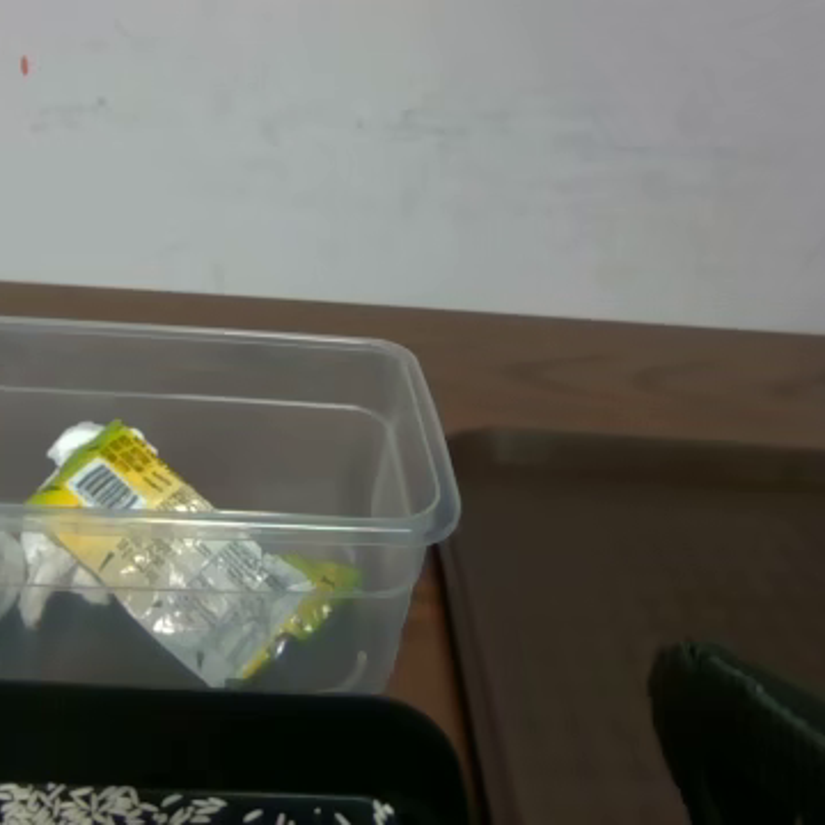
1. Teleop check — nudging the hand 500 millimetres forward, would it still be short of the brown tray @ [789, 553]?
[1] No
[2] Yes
[1] No
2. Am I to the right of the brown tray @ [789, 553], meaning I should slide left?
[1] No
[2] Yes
[1] No
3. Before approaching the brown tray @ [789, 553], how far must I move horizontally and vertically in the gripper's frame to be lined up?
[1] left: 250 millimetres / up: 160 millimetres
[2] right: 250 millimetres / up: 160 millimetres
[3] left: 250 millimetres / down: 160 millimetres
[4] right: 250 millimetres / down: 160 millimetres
[4] right: 250 millimetres / down: 160 millimetres
